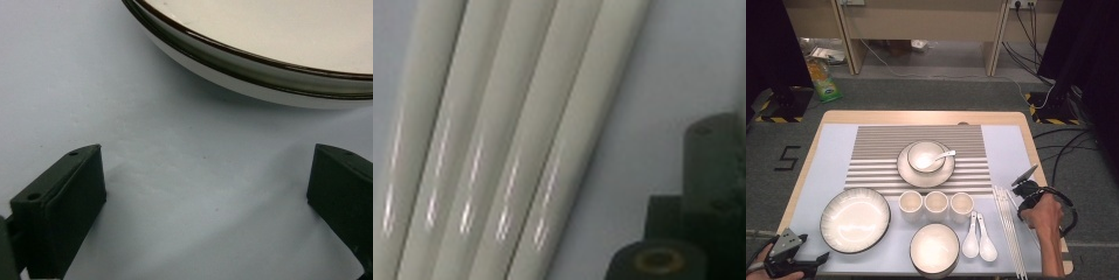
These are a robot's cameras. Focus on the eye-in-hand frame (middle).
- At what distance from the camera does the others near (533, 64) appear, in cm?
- 10.6 centimeters.
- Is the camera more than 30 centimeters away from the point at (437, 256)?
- Nope.
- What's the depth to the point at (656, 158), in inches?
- 4.3 inches.
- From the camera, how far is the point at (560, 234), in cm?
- 11.5 centimeters.
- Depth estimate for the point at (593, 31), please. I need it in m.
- 0.104 meters.
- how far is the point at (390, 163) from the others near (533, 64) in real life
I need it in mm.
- 32 millimeters.
